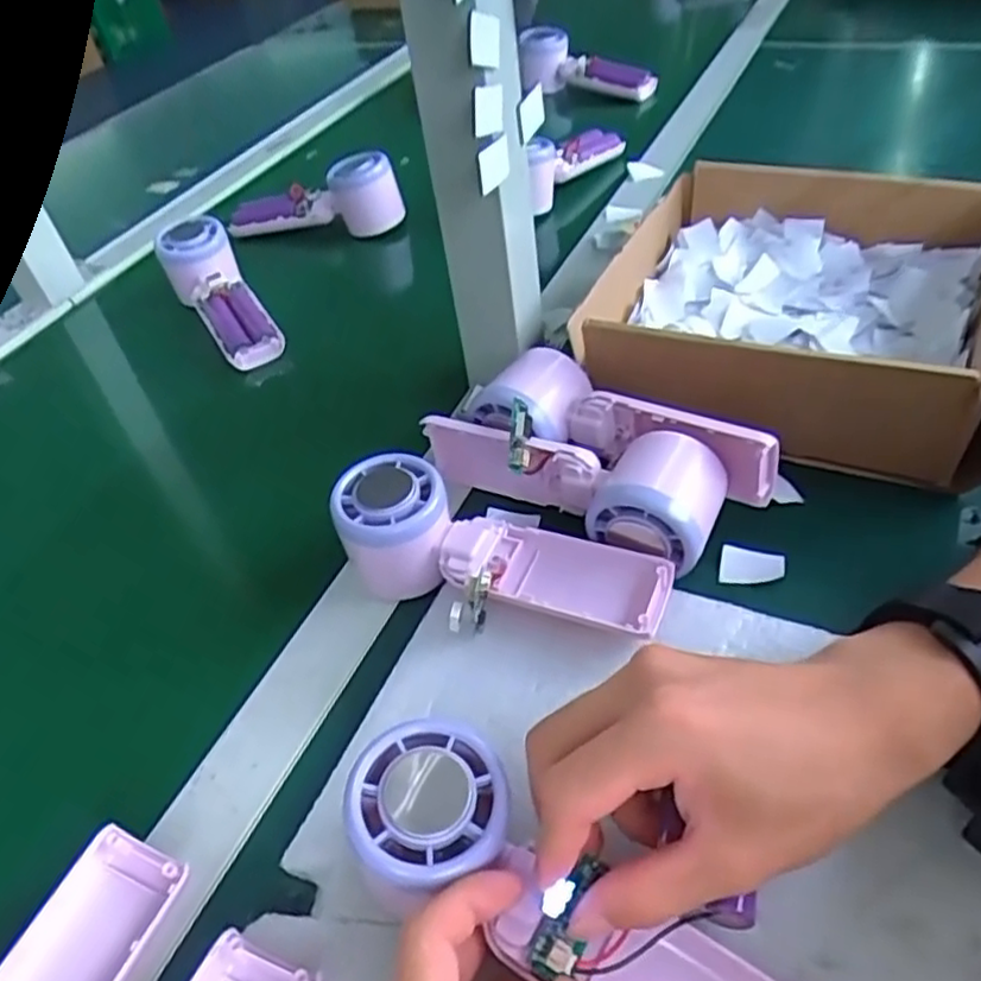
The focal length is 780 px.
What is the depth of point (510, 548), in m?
0.350
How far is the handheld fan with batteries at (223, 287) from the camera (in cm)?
61.4
